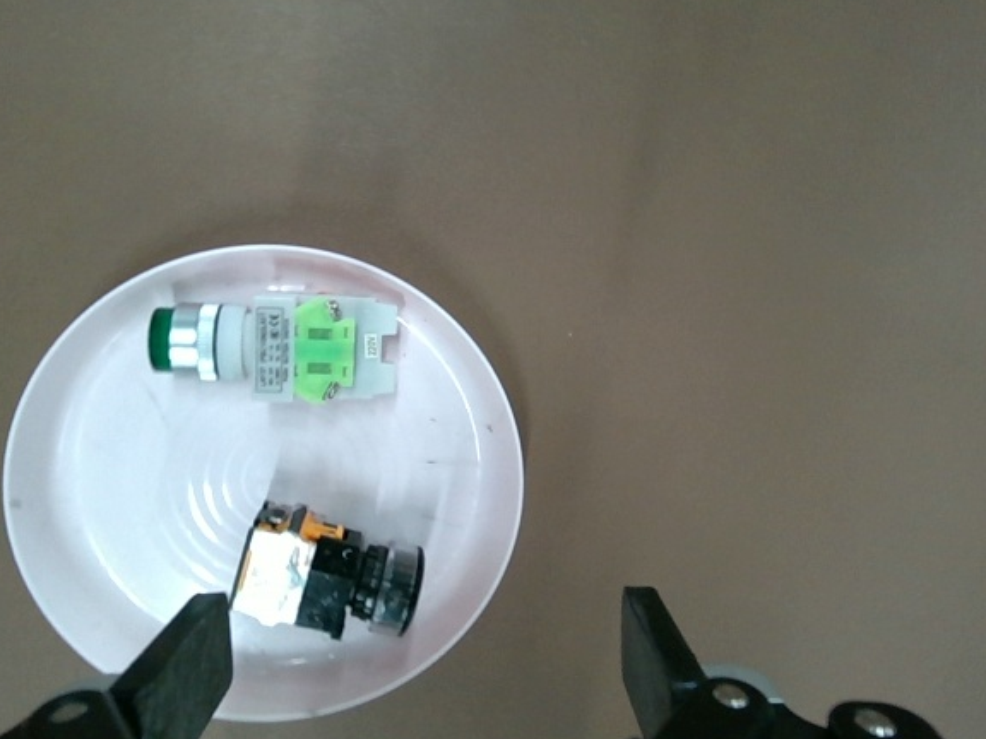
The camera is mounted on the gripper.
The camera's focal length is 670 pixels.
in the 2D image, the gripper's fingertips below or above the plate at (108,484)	below
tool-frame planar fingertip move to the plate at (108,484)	12.7 centimeters left, 0.5 centimeters up
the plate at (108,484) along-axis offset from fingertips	8.6 centimeters
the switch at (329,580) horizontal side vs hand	left
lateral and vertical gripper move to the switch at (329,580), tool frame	4.2 centimeters left, 2.8 centimeters down
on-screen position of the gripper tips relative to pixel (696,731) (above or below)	above
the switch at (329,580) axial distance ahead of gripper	7.7 centimeters
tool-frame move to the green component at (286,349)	5.2 centimeters left, 5.9 centimeters up, 6.3 centimeters forward
